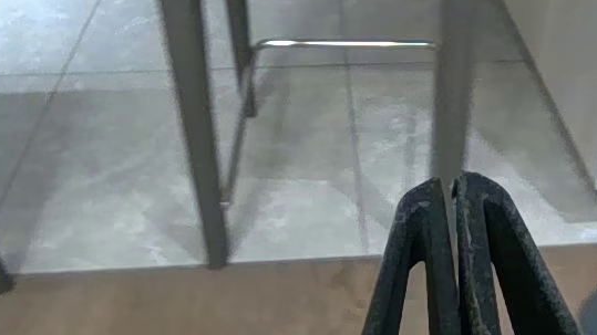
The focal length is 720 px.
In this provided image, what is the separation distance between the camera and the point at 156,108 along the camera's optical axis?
140.6cm

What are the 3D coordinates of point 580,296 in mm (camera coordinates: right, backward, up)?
(399, -947, -182)

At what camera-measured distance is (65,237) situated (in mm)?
1138

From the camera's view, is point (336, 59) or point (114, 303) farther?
point (336, 59)

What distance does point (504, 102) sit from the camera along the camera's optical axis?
1357 mm

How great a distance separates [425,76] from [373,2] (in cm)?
35.9

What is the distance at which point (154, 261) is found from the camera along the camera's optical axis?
1078mm

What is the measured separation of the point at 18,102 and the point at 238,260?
64.3 centimetres

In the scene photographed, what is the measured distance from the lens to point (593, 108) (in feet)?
3.26

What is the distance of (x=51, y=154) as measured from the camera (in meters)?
1.31

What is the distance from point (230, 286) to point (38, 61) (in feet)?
2.63

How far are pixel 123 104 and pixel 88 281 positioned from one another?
46.5 cm

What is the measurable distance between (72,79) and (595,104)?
1022 millimetres

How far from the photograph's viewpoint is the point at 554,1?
116.6 centimetres

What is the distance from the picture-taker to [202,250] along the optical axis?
3.579 ft

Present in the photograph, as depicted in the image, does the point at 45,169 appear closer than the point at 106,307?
No

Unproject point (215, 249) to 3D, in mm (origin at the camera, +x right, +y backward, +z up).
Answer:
(-114, -1030, -118)

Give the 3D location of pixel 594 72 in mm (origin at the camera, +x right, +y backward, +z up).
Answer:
(426, -982, 139)

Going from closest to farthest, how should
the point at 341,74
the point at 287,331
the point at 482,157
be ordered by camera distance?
the point at 287,331 → the point at 482,157 → the point at 341,74

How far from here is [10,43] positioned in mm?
1642

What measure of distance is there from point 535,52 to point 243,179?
1.907 ft

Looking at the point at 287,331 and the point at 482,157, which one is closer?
the point at 287,331

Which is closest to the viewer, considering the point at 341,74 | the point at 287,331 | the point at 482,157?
the point at 287,331
